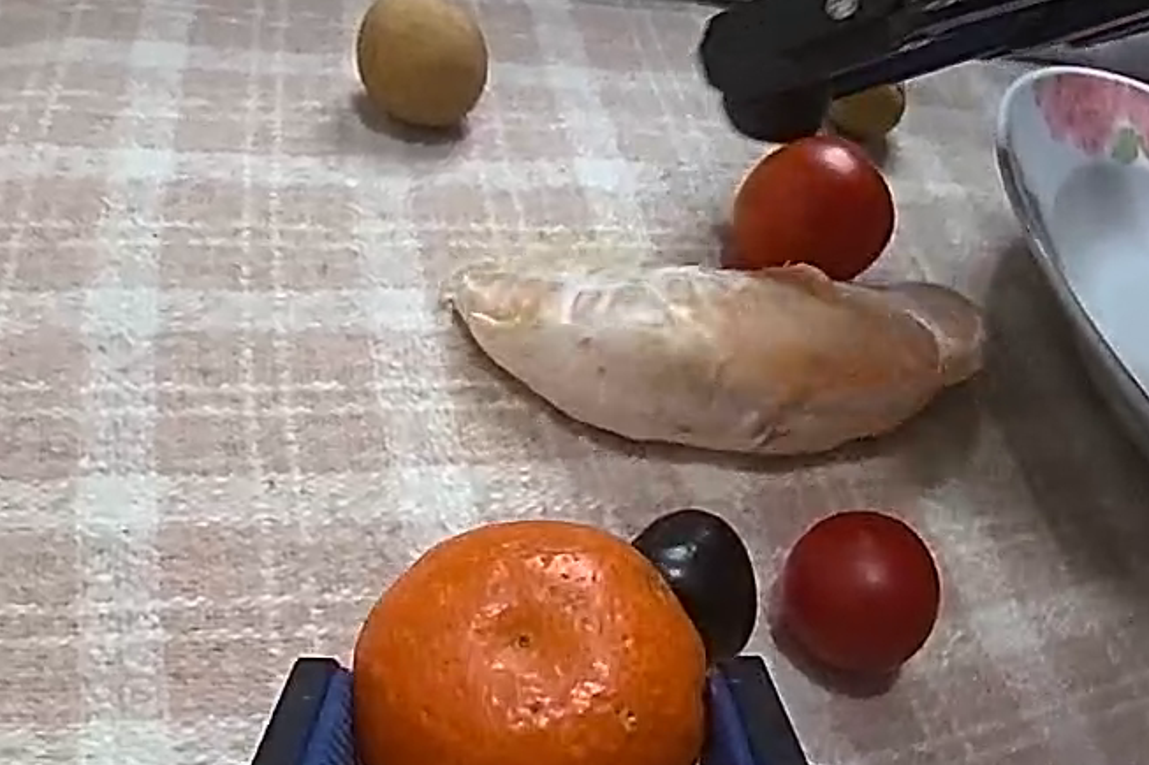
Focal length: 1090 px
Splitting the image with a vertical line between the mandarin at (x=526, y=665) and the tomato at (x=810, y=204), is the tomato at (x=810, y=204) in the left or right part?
right

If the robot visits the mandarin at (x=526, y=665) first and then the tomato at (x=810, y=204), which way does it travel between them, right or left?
right

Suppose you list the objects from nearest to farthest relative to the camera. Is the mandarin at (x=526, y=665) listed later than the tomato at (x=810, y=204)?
no

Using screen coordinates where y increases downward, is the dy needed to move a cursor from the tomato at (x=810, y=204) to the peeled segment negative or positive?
positive

